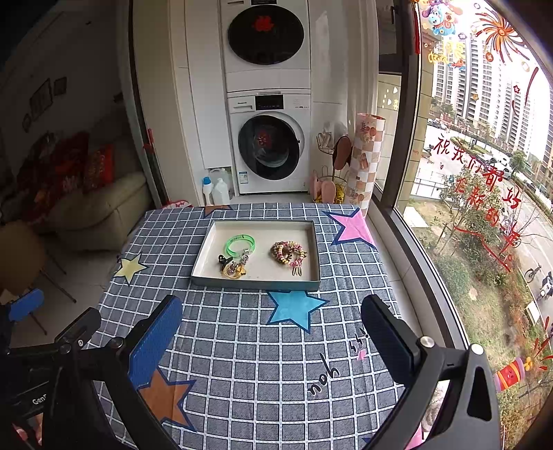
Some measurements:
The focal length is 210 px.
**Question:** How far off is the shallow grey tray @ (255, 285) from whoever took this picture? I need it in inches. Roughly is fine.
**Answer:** Approx. 18 inches

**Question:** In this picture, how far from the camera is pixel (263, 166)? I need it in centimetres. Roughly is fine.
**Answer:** Approx. 155 centimetres

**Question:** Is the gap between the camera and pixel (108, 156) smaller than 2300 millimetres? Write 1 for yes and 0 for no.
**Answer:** 1

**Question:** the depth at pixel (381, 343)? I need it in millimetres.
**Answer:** Approx. 80 millimetres

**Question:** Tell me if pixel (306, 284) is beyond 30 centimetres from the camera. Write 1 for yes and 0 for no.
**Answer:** 1

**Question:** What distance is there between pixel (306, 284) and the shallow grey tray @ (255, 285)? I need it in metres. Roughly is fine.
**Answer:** Approx. 0.11 metres

